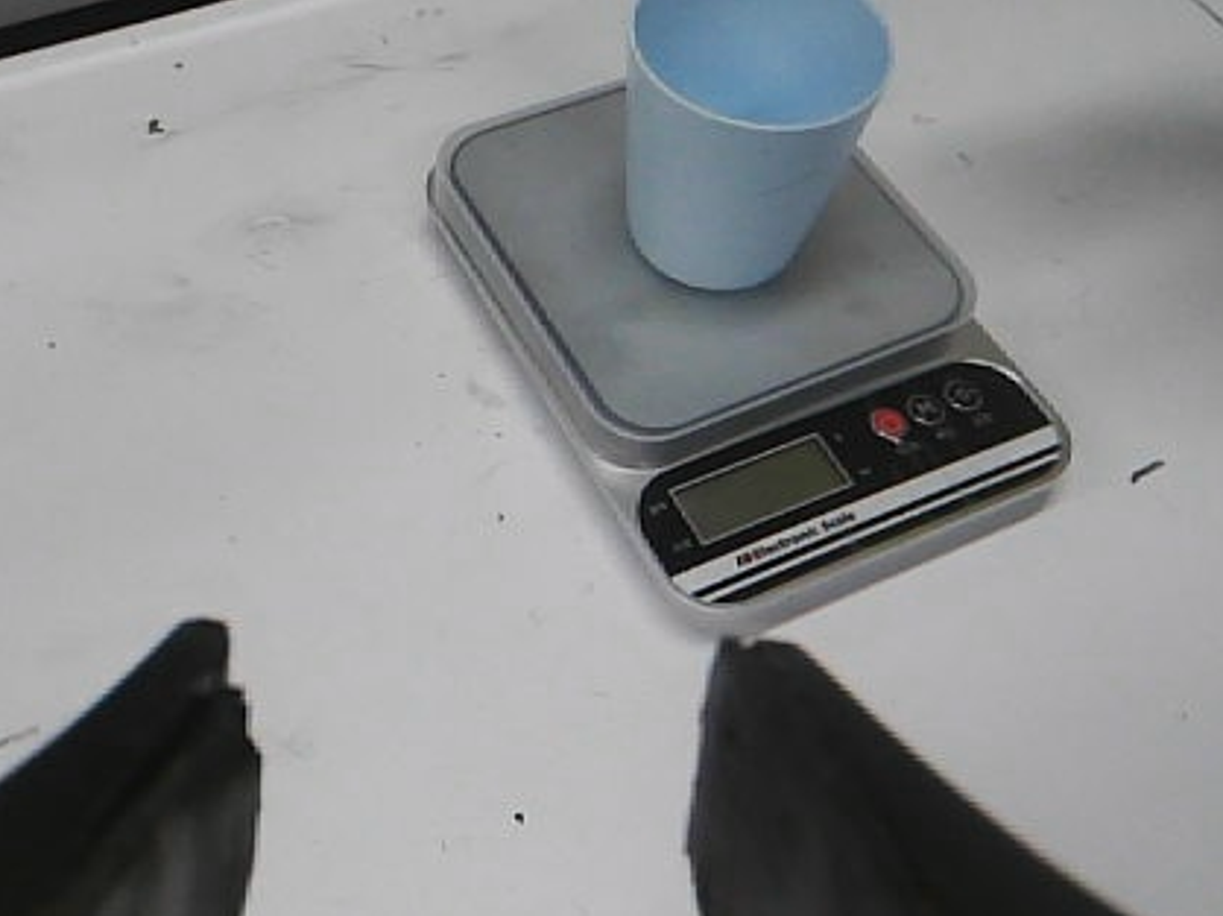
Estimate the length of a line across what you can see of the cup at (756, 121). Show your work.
Physical size ~ 6.7 cm
Edges: (627, 121), (864, 121)
Apparent size = 864 - 627 = 237 px
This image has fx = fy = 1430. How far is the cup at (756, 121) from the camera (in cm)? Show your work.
Depth = focal length * physical size / apparent size = 1430 * 6.7 / 237 = 40.4 cm
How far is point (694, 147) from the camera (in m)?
0.405
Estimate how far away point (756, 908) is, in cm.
10.7
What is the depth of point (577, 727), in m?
0.408
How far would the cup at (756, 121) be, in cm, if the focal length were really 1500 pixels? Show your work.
Depth = focal length * physical size / apparent size = 1500 * 6.7 / 237 = 42.4 cm
